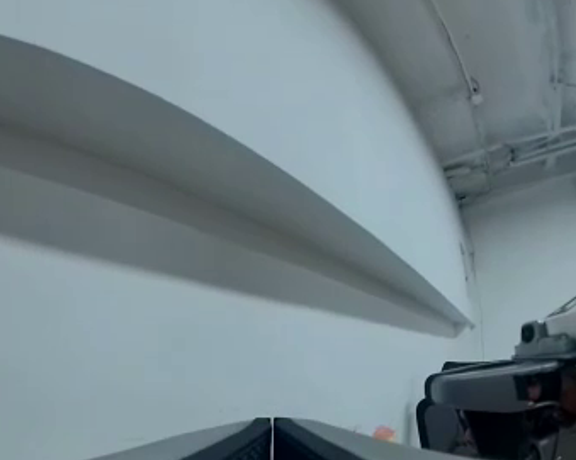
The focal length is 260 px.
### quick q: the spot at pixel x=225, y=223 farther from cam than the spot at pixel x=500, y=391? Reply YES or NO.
YES

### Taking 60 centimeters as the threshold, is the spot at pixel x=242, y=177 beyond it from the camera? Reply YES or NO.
NO

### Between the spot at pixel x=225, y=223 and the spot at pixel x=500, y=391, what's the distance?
Close to 48.7 centimeters.

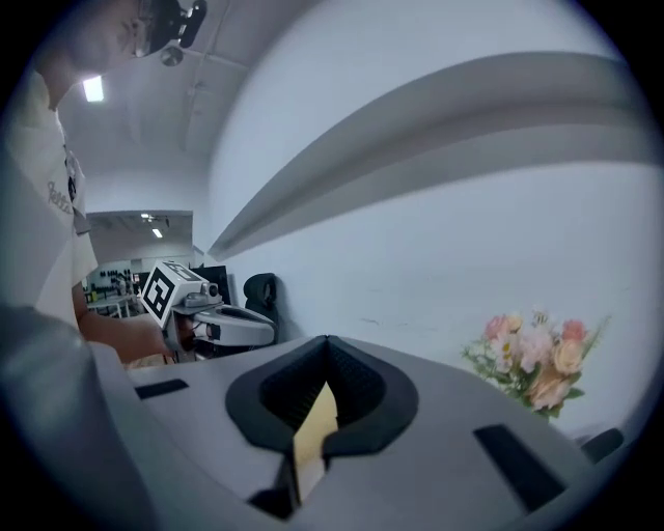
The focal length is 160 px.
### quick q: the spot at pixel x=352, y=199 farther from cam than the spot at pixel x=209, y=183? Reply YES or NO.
NO

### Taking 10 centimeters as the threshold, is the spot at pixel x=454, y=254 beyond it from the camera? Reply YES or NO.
YES

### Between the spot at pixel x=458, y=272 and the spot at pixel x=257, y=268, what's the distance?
Close to 108.9 centimeters.

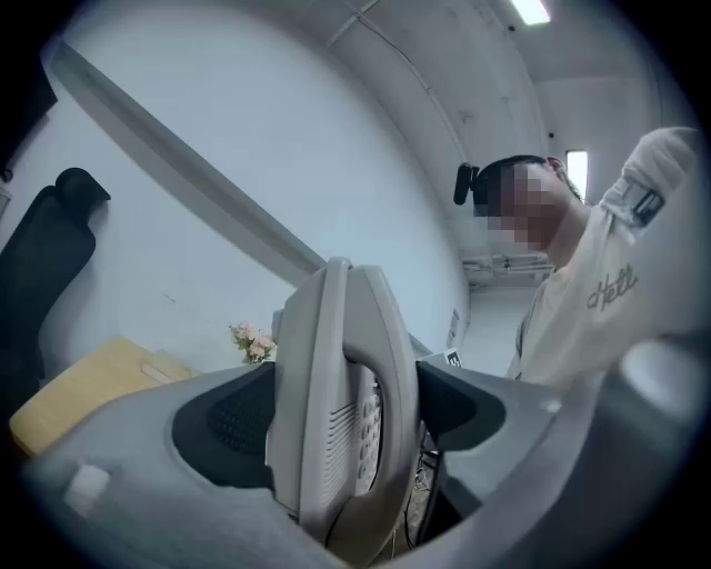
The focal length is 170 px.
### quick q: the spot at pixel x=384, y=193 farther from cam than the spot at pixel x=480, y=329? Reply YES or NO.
NO

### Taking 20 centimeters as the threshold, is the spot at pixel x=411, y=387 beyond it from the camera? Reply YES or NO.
NO

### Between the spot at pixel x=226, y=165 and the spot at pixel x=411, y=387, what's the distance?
Close to 85.6 centimeters.

